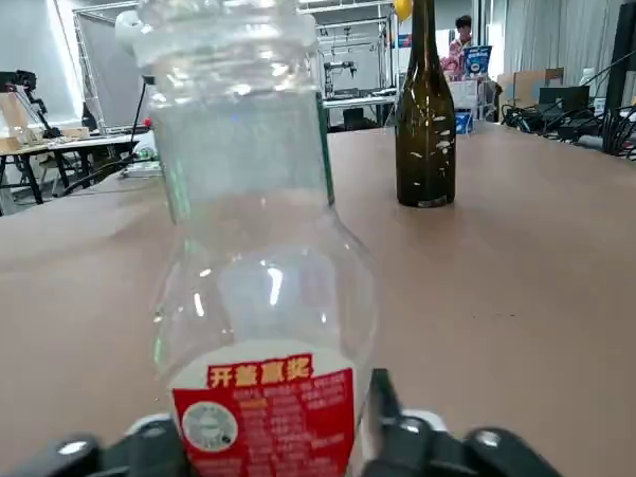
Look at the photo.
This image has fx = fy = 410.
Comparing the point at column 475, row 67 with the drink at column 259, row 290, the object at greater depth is the point at column 475, row 67.
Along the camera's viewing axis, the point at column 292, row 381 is 3 inches out.
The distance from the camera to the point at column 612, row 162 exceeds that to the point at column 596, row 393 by 21 inches.
